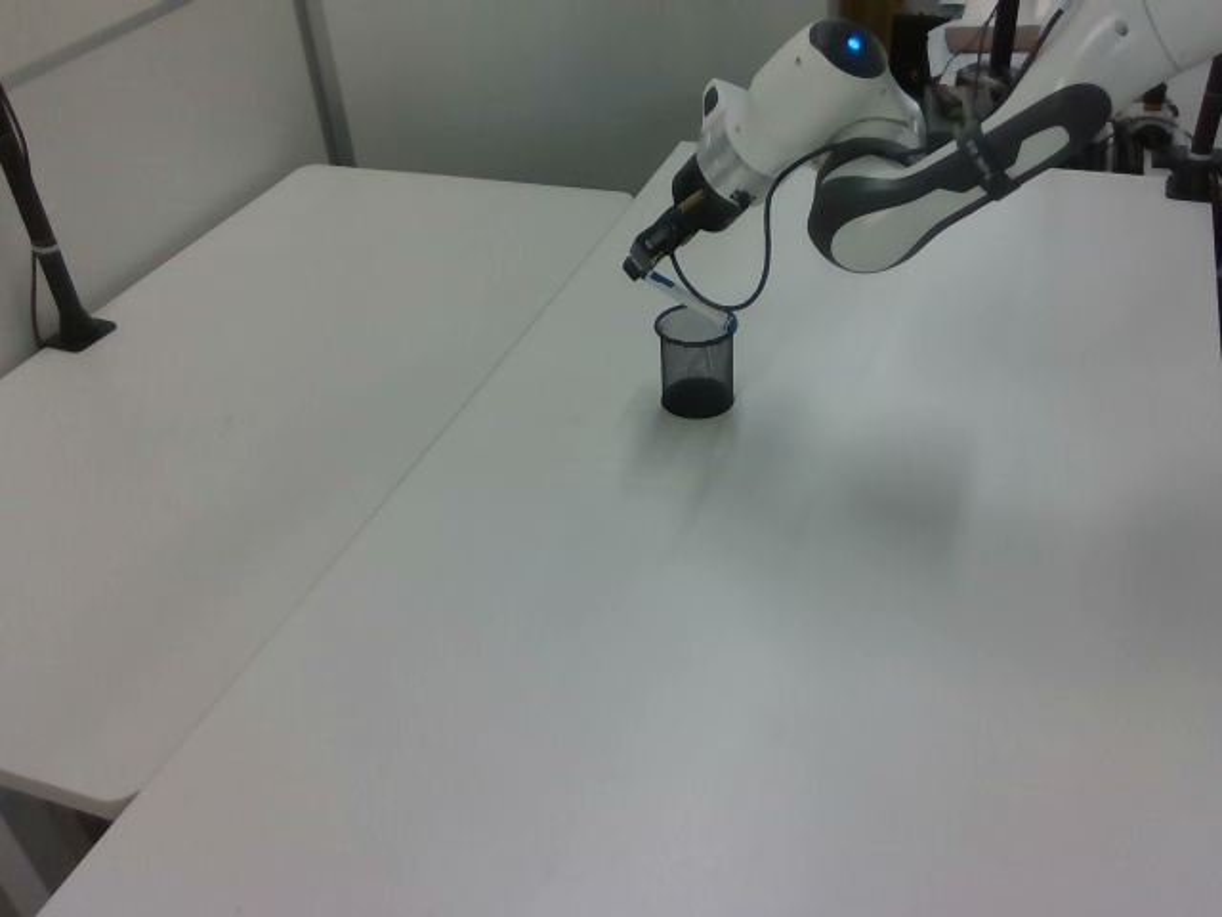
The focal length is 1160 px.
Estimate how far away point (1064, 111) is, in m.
0.903
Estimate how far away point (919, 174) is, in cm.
96.5
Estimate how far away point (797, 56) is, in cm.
98.5
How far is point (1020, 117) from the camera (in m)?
0.916
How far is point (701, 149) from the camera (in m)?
1.093
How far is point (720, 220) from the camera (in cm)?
113.4
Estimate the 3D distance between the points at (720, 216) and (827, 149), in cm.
12.8
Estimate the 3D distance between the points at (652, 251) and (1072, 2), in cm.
42.9
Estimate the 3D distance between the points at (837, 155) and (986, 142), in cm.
14.0
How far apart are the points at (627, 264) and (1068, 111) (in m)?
0.480
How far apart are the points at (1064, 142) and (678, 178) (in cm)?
36.3
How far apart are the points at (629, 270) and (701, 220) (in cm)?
13.1
